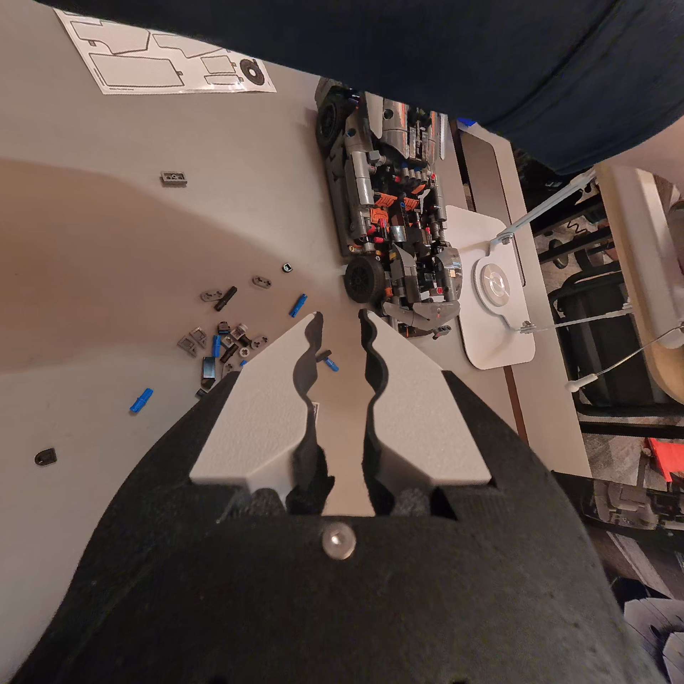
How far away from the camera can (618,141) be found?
0.13 m

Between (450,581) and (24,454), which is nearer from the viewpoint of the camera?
(450,581)

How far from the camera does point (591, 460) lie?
77.11 inches

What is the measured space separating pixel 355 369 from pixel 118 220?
214 mm

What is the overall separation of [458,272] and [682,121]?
0.18m

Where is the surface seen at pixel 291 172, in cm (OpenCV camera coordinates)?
(-4.8, -16.4, 27.7)

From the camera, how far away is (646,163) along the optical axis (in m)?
0.15

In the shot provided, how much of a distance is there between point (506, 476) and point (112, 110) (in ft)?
1.04

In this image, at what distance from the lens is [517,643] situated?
0.04 metres

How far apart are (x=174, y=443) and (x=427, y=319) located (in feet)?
0.81

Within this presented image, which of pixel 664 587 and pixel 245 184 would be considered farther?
pixel 664 587

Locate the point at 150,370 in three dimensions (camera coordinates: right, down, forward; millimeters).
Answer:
(-128, 19, 192)

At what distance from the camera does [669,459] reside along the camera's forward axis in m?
2.35

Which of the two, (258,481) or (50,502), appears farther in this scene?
(50,502)

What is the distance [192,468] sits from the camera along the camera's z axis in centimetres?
6.4

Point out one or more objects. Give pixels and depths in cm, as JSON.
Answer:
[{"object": "table", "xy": [111, 240], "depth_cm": 19.4}, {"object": "partly built grey lego car", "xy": [392, 207], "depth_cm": 29.8}, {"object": "sticker sheet", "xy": [159, 59], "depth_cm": 23.1}]

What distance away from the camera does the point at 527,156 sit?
170.0cm

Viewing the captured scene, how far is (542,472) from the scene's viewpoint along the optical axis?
0.211 feet
